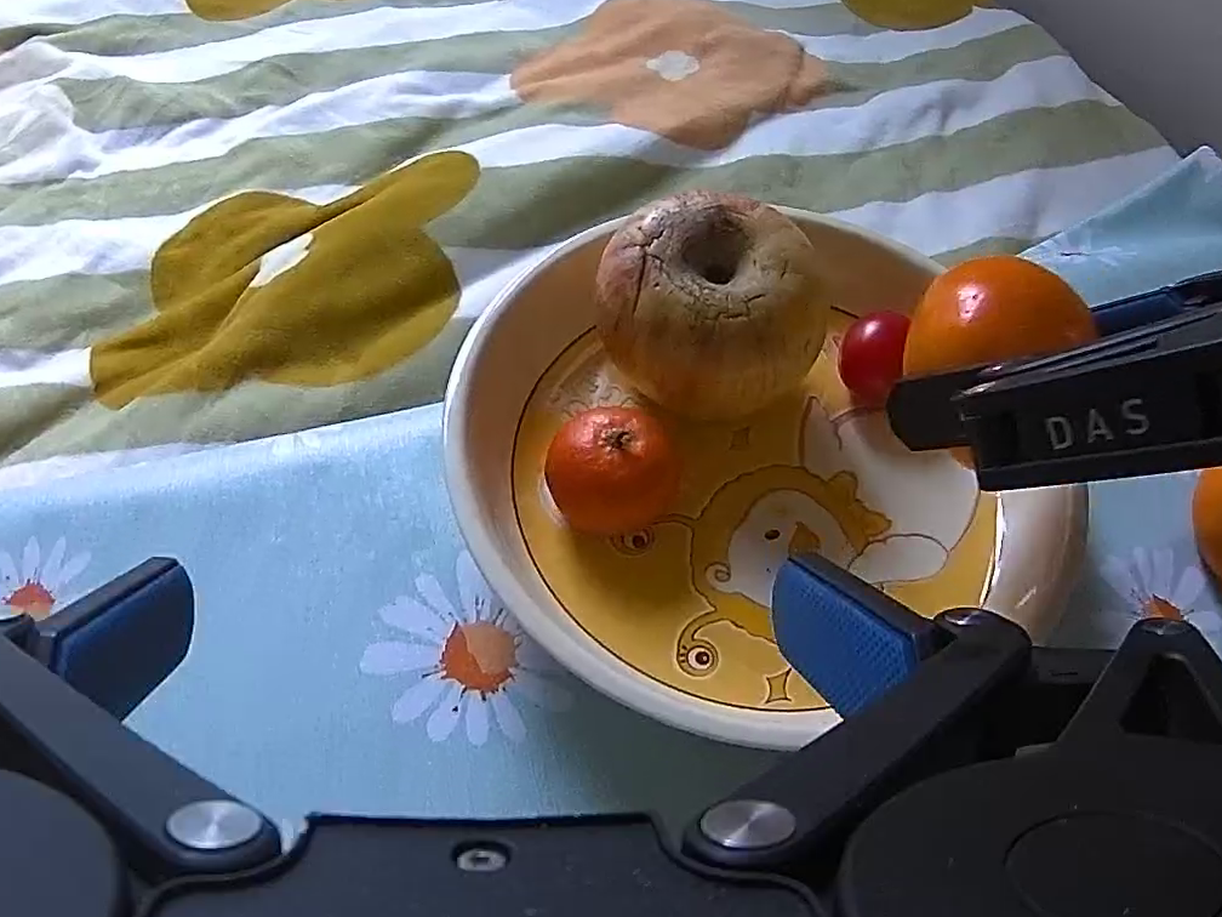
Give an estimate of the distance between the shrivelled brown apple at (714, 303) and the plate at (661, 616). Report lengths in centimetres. 8.9cm.
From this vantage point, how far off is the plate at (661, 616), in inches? 9.6in.
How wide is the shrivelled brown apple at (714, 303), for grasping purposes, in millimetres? 70mm.
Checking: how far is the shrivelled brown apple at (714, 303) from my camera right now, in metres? 0.248m.
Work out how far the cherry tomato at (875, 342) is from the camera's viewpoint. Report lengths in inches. 10.9in.
